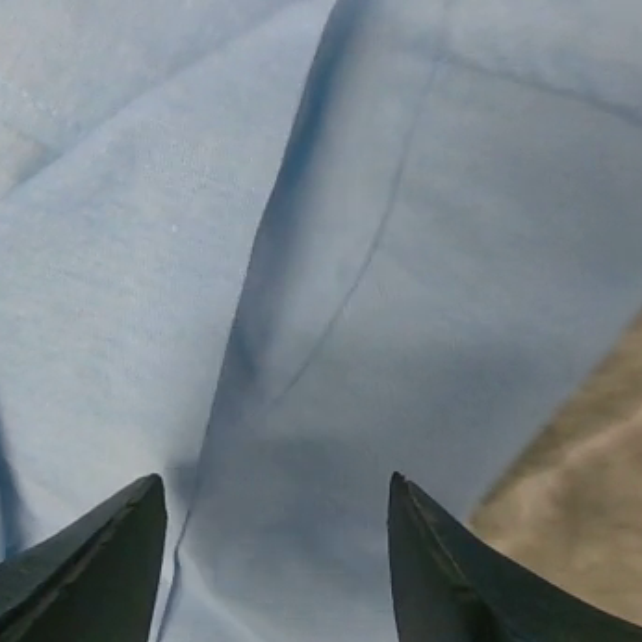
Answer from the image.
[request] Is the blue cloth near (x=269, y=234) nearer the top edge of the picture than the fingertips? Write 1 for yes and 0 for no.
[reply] 1.
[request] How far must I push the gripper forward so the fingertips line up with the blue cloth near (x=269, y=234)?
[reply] 5.1 cm.
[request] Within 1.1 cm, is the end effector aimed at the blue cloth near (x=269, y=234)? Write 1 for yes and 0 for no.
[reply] 0
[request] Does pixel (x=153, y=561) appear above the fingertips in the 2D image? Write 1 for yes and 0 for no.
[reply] 0.
